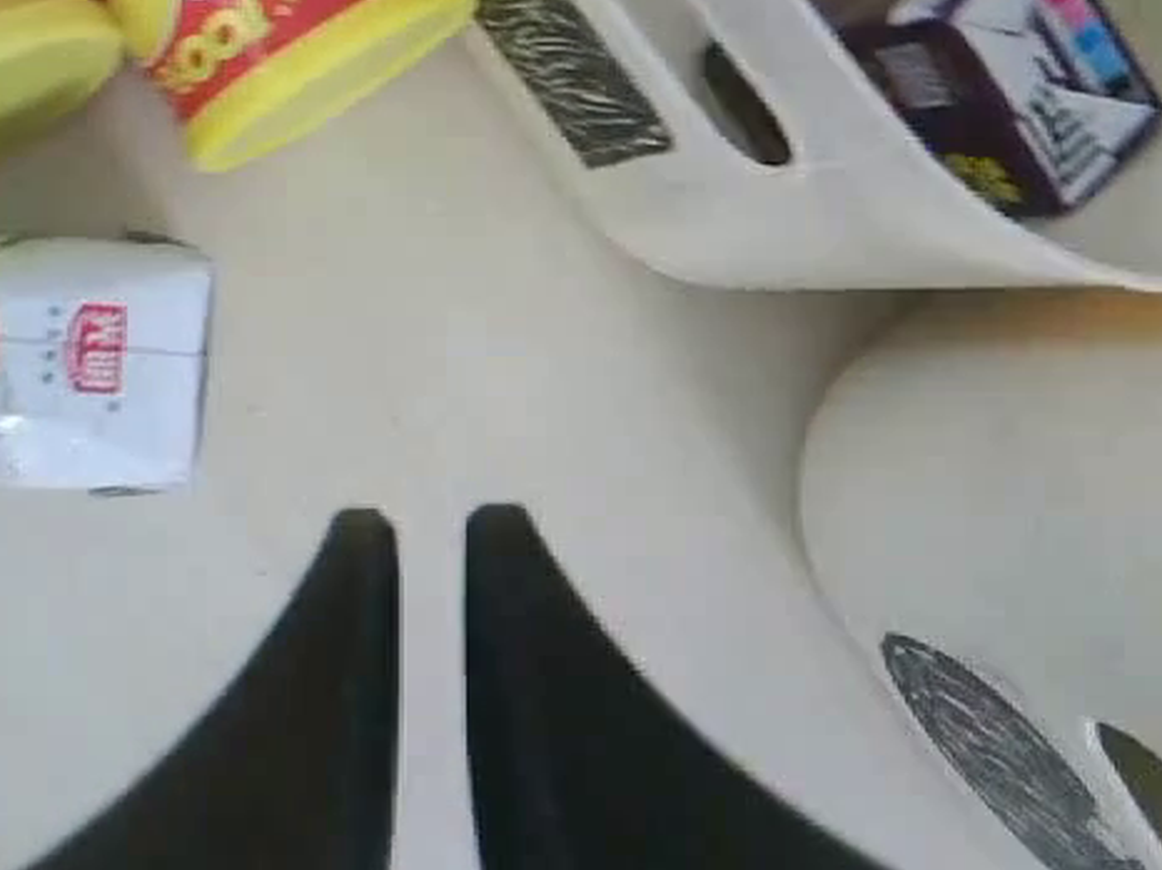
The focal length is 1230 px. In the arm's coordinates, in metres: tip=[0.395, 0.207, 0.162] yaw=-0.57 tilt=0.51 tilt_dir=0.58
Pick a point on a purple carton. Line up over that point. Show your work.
Purple carton: pixel (996, 56)
Where the gripper would land: (263, 478)
Gap right in the image ≈ 0.125 m
Gap up in the image ≈ 0.085 m
Image right, in the arm's axes = (cos(yaw), sin(yaw)) = (cos(-0.57), sin(-0.57)) = (0.842, -0.540)
Image up, in the arm's axes = (-sin(yaw), cos(yaw)) = (0.540, 0.842)
Move = gap right × image right + gap up × image up = 0.125 × (0.842, -0.540) + 0.085 × (0.540, 0.842) = (0.151, 0.004) m
New position = tip + move = (0.395, 0.207) + (0.151, 0.004) = (0.546, 0.211) m
Distance to move = √(0.151² + 0.004²) = 0.151 m
Lined up before the move (within 0.02 m)? 0.151 ≥ 0.02, so no
